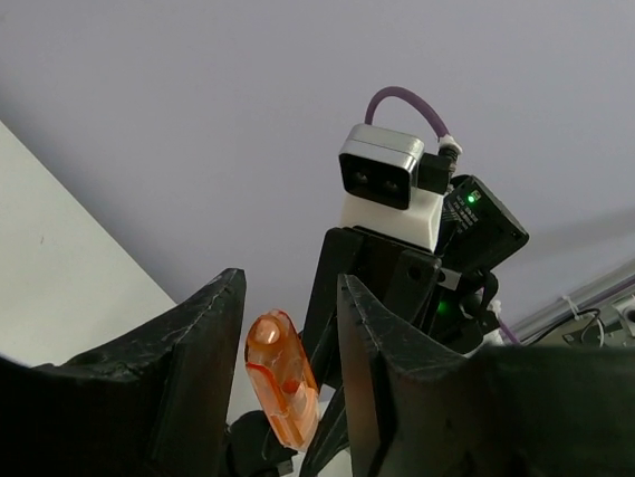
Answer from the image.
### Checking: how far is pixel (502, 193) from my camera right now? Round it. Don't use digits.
twenty-eight inches

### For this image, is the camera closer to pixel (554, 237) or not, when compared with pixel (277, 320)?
no

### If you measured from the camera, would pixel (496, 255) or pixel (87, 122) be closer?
pixel (496, 255)

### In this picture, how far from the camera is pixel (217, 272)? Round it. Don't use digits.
thirty-one inches

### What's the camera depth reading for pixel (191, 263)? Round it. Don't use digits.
thirty-one inches

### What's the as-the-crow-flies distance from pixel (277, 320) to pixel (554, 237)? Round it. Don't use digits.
twenty-nine inches

